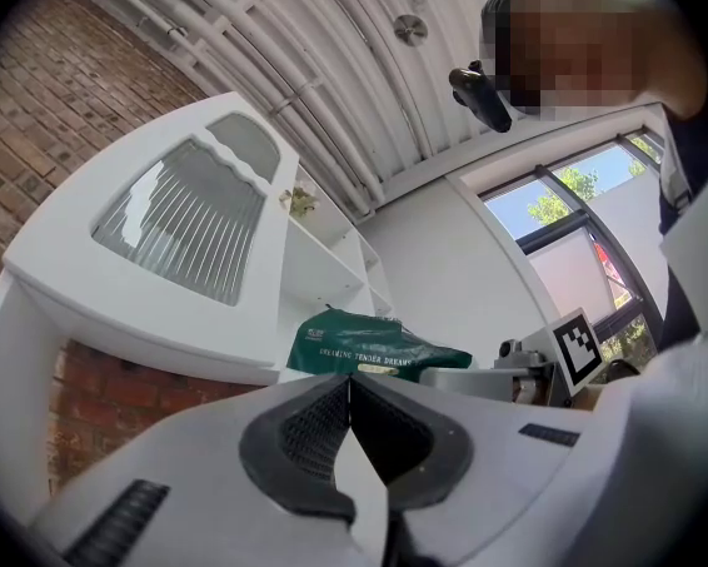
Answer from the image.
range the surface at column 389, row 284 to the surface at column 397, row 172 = 1.19 metres
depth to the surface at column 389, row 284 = 1.41 metres
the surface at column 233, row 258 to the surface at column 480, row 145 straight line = 2.15 metres
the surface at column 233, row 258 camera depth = 0.23 metres
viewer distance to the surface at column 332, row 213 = 0.79 metres
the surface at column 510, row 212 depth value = 1.40 metres
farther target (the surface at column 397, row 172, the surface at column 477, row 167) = The surface at column 397, row 172
